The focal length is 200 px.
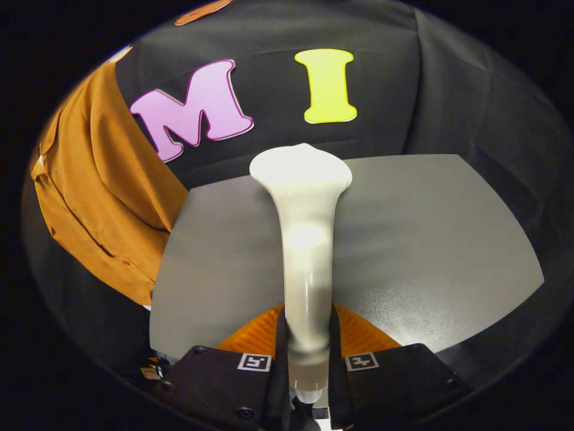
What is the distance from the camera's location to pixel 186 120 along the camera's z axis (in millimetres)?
476

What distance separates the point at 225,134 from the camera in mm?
546

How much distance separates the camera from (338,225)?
20.0 cm

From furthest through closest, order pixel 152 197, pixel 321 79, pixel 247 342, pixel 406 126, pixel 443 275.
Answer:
pixel 406 126 > pixel 321 79 > pixel 152 197 > pixel 443 275 > pixel 247 342

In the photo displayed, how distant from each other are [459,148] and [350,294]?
2.326 feet

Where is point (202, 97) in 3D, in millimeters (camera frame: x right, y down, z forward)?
(-256, -389, 425)

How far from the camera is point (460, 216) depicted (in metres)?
0.166

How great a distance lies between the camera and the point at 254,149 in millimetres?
609

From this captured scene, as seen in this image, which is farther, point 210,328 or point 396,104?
point 396,104

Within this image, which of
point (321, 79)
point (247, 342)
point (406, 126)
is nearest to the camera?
point (247, 342)

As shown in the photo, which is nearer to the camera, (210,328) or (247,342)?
(247,342)

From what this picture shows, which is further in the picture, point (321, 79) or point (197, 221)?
point (321, 79)

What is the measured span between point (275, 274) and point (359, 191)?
0.148m

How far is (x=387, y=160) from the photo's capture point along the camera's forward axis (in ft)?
0.858

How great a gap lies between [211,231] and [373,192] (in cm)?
20.9

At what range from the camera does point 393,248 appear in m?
0.167

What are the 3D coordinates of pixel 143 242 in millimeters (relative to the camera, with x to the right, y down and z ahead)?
(-210, 41, 224)

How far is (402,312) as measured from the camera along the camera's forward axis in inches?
4.87

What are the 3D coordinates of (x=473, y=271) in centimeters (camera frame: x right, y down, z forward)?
(18.5, 6.3, 12.0)

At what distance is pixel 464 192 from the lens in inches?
7.36

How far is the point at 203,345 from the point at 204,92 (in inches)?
24.79

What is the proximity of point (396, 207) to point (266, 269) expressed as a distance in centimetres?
16.3

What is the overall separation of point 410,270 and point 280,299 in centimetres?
12.3
